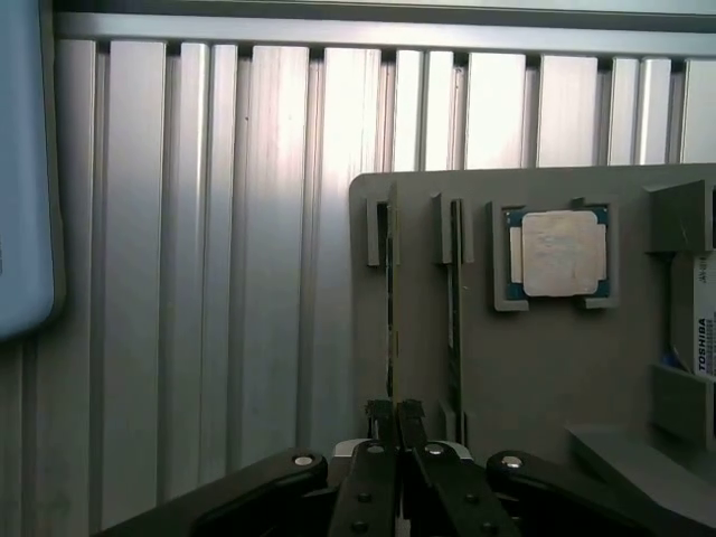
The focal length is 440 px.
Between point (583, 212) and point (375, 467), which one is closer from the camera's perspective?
point (375, 467)

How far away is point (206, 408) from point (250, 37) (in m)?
0.210

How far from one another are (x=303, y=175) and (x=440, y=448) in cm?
17.6

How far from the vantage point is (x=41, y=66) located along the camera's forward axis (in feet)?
0.721

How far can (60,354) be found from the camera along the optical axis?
24.8 centimetres

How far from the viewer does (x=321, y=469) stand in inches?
3.81

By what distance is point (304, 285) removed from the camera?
0.808 ft

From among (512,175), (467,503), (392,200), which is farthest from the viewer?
(512,175)

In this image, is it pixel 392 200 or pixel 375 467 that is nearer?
pixel 375 467

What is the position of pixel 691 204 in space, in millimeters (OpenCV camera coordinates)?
(158, -33, 205)

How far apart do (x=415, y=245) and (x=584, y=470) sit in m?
0.154

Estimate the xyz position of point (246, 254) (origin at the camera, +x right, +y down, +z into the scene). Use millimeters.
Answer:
(-61, -11, 246)

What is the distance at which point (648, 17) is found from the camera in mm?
239

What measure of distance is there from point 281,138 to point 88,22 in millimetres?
126

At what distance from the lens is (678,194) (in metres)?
0.213

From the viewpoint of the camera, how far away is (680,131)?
0.241 m

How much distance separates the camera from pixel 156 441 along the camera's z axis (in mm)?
249

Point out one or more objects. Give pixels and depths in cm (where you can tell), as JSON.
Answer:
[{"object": "chip", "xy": [557, 254], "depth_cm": 22.3}, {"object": "ram", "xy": [391, 313]}]
